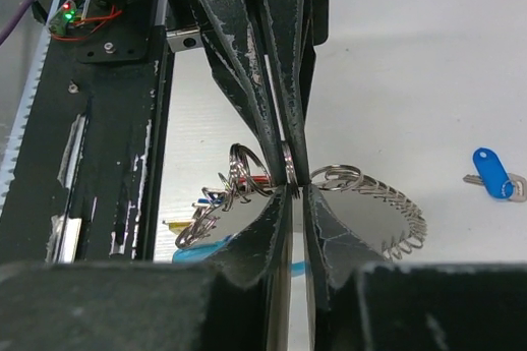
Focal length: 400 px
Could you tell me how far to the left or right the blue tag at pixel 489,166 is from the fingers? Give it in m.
The horizontal offset in the image from the tool tip to the blue tag at pixel 489,166 is 0.162 meters to the right.
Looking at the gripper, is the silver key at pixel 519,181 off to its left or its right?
Aligning the TCP with the silver key at pixel 519,181 requires a shift to the right.
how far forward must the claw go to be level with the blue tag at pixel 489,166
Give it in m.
Only counting the approach direction, the blue tag at pixel 489,166 is forward of the fingertip plane by 0.119 meters.
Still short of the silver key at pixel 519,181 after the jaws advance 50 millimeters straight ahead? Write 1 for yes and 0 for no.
1
